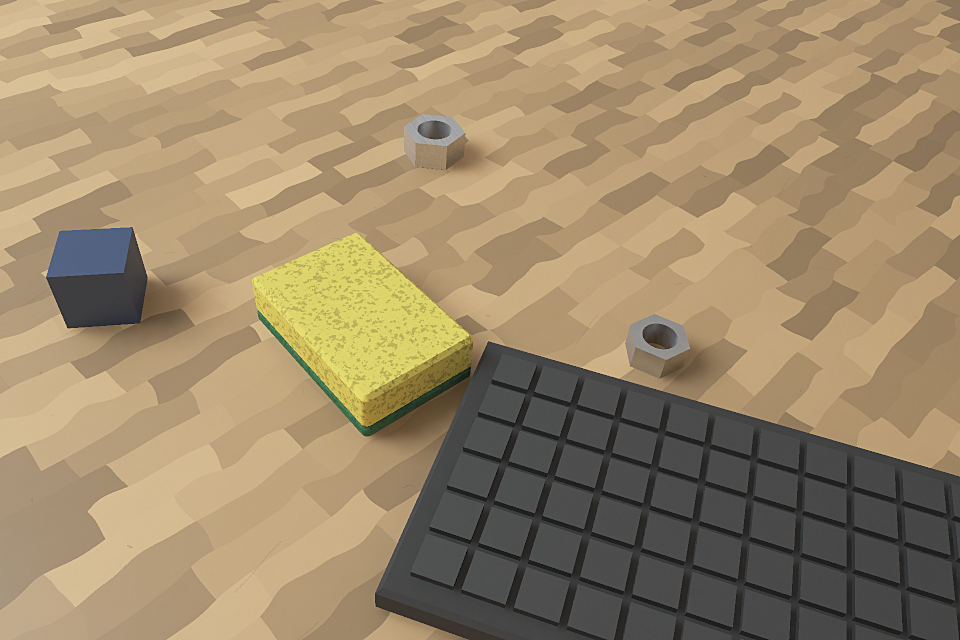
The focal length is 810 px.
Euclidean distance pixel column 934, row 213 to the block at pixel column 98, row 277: 463 mm
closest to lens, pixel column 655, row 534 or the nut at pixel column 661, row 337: pixel column 655, row 534
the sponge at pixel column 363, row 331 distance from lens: 350 mm
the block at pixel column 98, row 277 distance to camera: 357 mm
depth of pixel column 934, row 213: 487 mm
